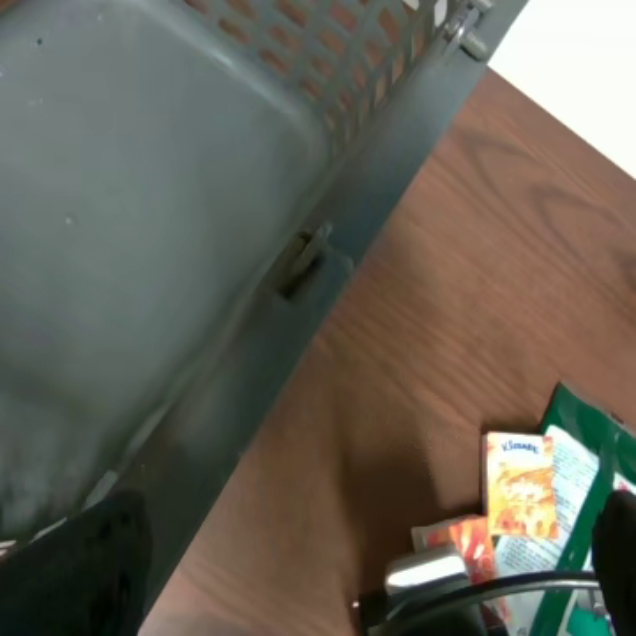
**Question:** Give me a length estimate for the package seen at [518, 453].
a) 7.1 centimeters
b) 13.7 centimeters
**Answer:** a

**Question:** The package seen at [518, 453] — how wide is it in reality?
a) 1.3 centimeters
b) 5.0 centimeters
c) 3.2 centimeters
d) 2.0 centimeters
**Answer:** b

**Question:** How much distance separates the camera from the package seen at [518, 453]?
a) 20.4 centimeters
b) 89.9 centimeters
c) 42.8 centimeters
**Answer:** c

